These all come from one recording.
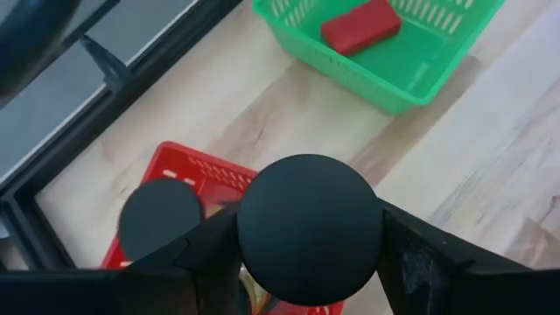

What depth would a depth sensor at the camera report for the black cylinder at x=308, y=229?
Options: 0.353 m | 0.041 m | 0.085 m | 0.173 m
0.085 m
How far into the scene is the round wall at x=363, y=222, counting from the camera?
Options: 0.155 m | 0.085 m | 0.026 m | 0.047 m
0.085 m
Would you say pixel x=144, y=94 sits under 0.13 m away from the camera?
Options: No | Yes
No
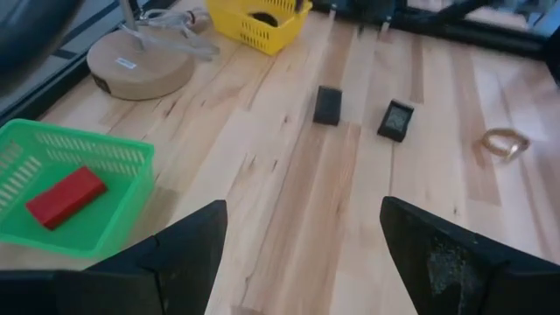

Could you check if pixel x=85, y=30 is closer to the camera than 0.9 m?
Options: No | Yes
No
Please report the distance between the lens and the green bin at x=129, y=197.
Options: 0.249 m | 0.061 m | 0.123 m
0.249 m
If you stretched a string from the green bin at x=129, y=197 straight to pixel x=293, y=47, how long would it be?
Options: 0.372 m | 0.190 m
0.372 m
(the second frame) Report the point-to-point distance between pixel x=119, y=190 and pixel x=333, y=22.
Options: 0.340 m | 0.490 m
0.490 m
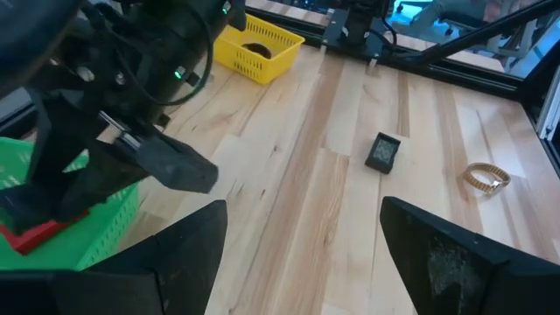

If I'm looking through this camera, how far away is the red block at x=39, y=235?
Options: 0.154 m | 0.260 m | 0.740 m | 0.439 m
0.260 m
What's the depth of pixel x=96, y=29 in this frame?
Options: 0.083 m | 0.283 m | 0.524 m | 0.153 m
0.153 m
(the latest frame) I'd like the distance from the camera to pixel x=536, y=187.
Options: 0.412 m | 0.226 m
0.412 m
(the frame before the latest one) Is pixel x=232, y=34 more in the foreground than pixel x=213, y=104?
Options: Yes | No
No
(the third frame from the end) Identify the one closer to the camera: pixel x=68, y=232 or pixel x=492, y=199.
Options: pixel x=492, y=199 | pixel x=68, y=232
pixel x=492, y=199
